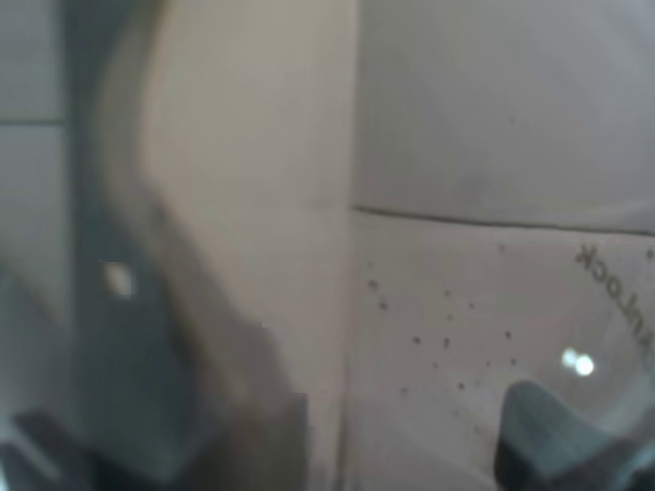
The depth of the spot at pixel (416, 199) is 27.8 centimetres.
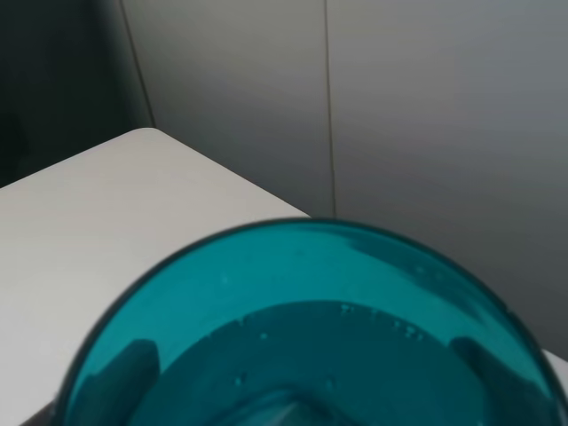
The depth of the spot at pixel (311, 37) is 59.3 centimetres.
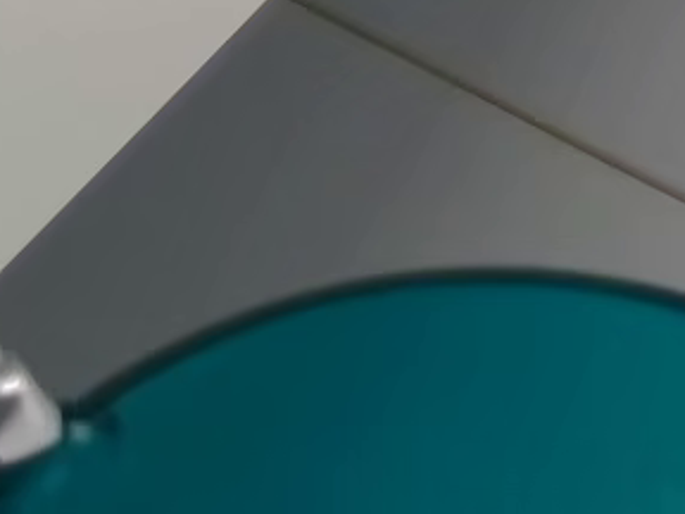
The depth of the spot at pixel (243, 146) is 50.7 centimetres.
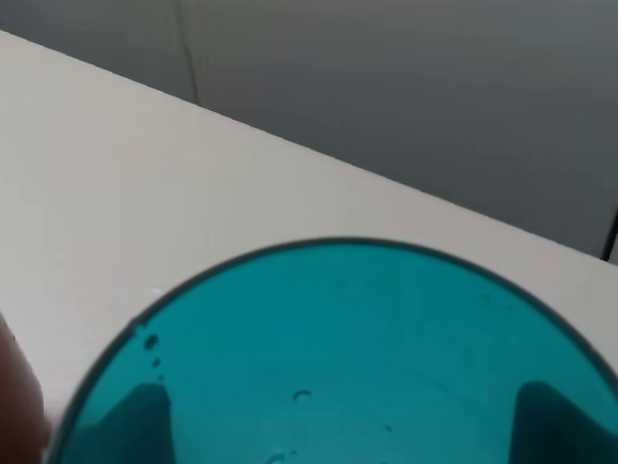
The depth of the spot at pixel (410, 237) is 31.8 centimetres.
